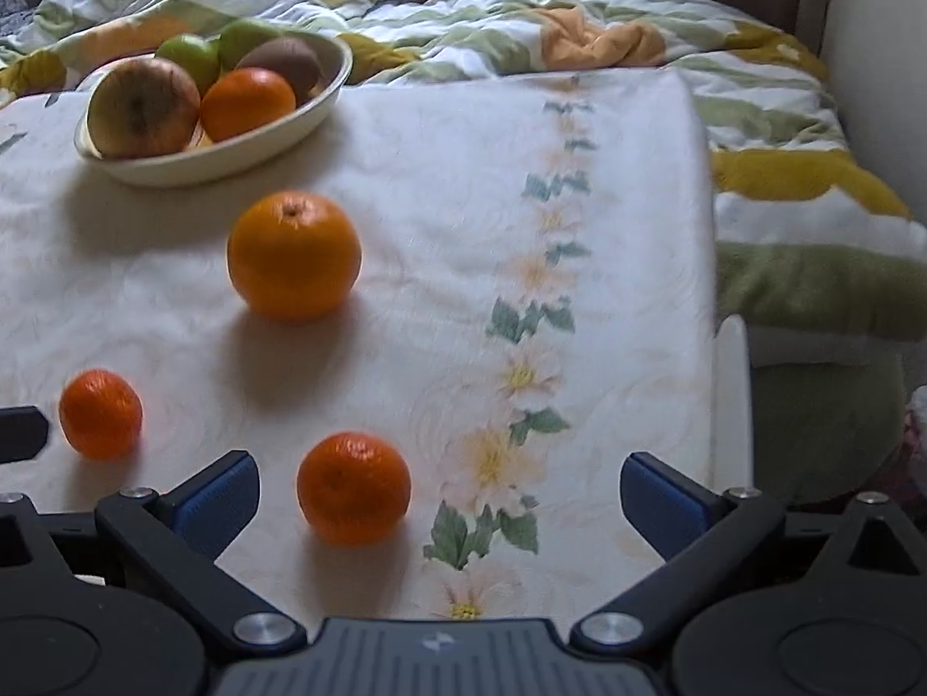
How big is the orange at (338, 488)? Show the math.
Physical span ≈ 3.5 cm
Opposite edges: (296, 488), (410, 488)
Apparent span = 410 - 296 = 114 px
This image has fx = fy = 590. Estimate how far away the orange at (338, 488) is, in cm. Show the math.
Depth = focal length · physical span / apparent span = 590 · 3.5 / 114 = 18.1 cm
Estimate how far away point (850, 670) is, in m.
0.04
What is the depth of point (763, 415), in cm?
45.8
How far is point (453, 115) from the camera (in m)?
0.36
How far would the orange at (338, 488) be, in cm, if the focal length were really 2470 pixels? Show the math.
Depth = focal length · physical span / apparent span = 2470 · 3.5 / 114 = 75.8 cm
